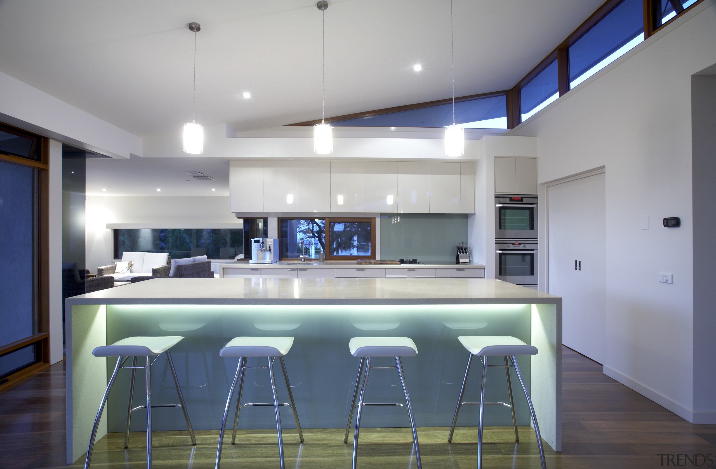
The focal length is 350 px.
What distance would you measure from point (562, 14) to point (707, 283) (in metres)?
2.54

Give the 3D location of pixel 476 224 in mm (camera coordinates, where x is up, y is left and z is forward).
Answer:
(135, -1596, 4688)

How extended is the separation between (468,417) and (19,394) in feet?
11.3

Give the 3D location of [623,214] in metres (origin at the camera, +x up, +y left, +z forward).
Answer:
(0.16, -2.21, 2.90)

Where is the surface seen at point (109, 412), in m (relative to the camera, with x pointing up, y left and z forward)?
(-1.15, 1.60, 2.25)

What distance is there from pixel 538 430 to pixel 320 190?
3.54 metres

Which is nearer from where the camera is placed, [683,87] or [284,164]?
[683,87]

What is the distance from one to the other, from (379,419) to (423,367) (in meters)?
0.44

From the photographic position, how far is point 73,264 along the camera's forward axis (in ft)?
12.5

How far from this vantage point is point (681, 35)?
236 cm

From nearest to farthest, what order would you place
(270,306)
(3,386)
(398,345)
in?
(398,345) < (270,306) < (3,386)

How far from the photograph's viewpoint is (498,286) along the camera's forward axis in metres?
2.44

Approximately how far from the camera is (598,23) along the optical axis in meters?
3.30

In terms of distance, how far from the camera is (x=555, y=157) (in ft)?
12.8

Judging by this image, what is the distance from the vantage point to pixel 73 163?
3.78m

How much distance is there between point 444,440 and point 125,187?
748 centimetres

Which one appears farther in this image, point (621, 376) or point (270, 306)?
point (621, 376)

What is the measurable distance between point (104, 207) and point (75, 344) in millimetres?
8008

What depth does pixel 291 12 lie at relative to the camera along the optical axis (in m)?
2.49

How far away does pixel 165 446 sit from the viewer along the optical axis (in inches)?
82.6

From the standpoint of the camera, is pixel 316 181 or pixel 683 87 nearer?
pixel 683 87

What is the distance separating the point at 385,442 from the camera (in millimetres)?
2137

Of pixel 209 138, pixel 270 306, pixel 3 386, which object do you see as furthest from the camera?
pixel 209 138
